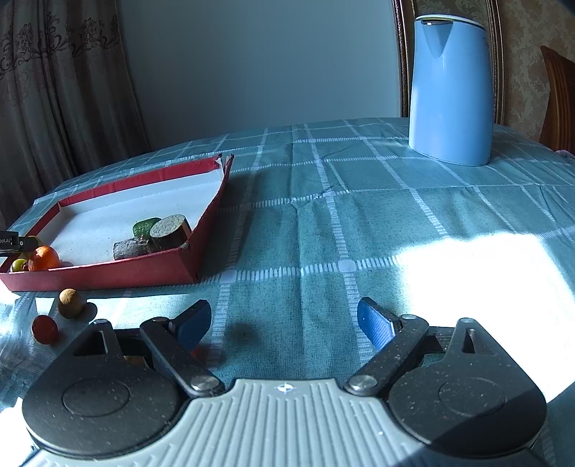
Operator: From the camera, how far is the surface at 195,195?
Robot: 314 millimetres.
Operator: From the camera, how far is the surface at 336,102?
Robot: 935 millimetres.
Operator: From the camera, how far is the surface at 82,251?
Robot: 253 millimetres.
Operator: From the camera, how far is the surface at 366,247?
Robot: 201 millimetres.
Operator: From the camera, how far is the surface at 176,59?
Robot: 929 millimetres.
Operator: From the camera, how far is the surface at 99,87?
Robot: 854 millimetres.
